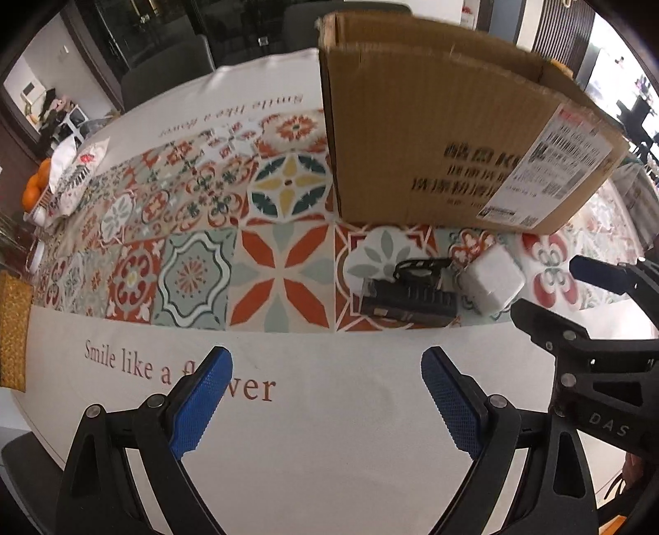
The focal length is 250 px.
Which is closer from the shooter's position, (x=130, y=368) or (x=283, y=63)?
(x=130, y=368)

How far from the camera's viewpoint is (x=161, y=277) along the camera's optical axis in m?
0.226

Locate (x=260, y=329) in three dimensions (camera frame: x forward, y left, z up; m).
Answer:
(0.197, 0.054, -0.040)

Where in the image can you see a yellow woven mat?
(15,329)

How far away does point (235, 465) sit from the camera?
6.28 inches

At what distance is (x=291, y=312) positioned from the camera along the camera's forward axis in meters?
0.200

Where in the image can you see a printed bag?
(78, 173)

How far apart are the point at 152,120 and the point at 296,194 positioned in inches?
18.14

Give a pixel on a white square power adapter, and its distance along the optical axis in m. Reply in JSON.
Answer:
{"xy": [492, 284], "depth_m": 0.161}

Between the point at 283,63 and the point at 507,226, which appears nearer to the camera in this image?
the point at 507,226

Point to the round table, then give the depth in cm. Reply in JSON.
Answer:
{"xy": [330, 432], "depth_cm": 16.5}

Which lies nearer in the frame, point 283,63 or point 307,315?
point 307,315

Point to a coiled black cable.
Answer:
(418,268)

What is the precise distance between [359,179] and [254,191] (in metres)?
0.133

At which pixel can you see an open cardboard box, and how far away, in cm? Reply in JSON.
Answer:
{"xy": [445, 136], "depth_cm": 11.7}

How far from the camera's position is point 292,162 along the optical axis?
0.843ft

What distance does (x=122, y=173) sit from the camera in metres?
0.313

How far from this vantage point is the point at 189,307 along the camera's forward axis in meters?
0.211

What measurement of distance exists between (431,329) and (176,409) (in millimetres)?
177

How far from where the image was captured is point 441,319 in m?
0.168

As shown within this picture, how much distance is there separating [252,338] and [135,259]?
0.189 meters

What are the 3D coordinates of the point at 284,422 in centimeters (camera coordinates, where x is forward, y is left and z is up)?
(17.1, 3.3, -11.0)

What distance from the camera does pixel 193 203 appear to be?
25.3cm
